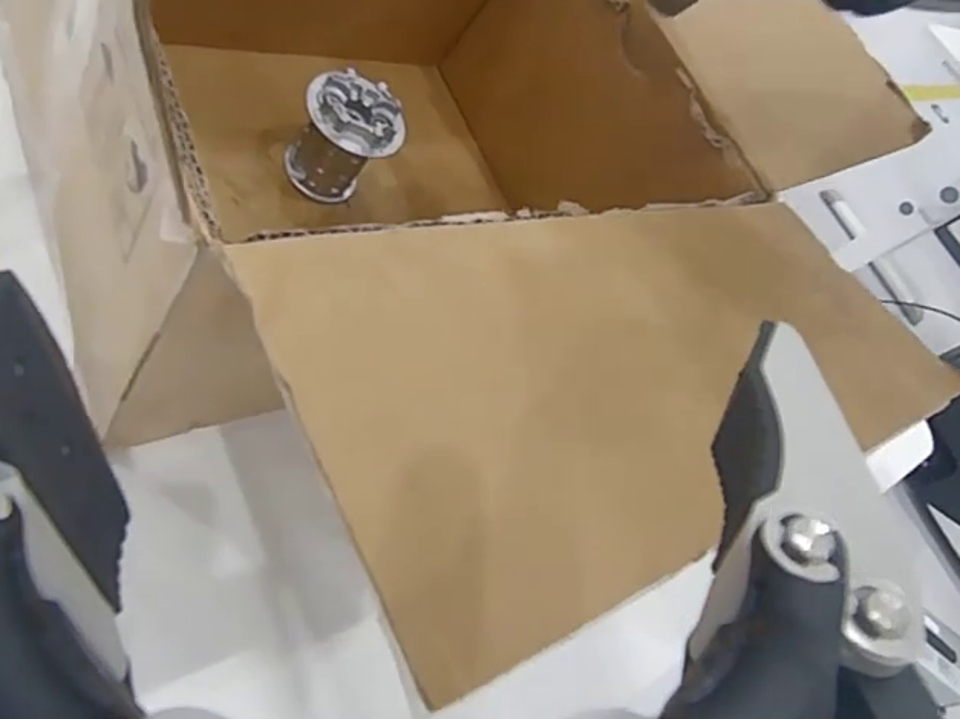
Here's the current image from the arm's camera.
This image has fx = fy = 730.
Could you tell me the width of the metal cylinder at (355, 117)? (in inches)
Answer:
Roughly 1.9 in.
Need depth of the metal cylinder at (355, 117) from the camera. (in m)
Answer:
Roughly 0.393 m.
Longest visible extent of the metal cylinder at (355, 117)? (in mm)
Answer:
Roughly 72 mm.
